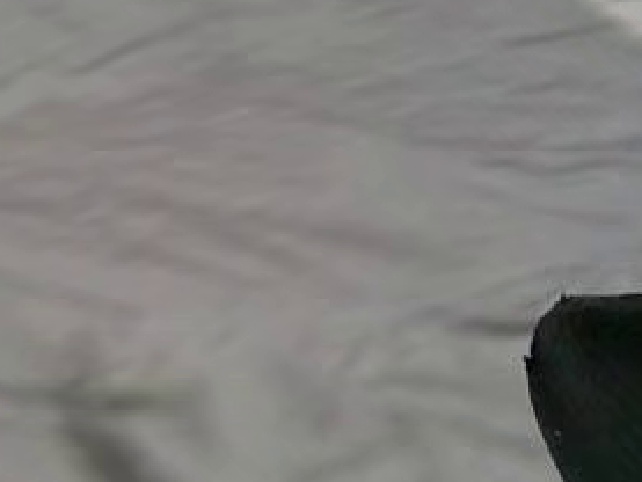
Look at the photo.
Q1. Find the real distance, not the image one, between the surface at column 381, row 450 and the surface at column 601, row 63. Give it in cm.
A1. 42.0

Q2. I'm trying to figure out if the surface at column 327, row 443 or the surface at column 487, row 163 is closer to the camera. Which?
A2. surface at column 327, row 443

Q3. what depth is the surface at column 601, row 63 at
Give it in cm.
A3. 69.2

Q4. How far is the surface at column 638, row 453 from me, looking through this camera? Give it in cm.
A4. 8.6

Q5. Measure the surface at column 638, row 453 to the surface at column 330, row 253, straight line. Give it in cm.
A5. 43.1

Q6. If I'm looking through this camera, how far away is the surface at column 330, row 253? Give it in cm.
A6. 51.7

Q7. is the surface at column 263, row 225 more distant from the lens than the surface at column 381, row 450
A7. yes

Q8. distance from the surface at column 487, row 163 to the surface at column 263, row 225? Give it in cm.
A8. 15.0

